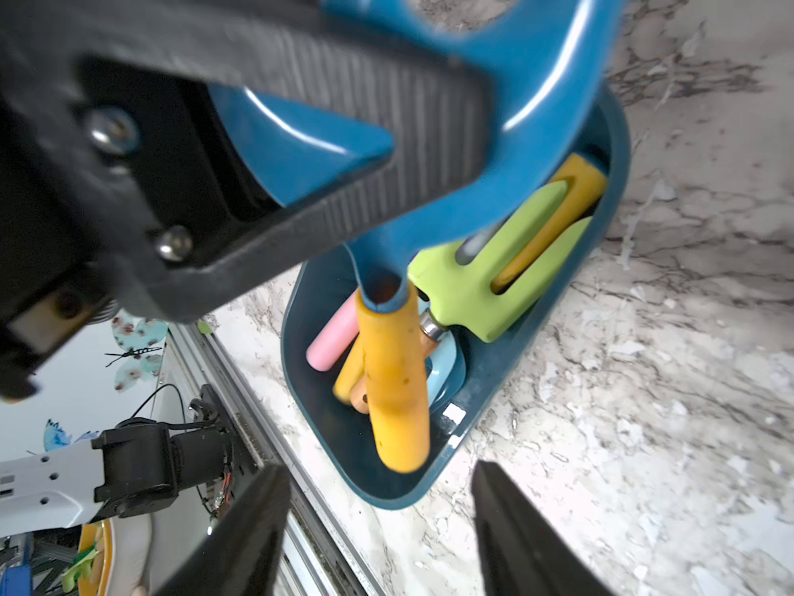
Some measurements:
The TCP must translate sideways to align with the yellow handle seen at (584,179), by 0.091 m right.
In the pointing direction, the distance still to close between the jaws and the yellow handle seen at (584,179) is 0.096 m.
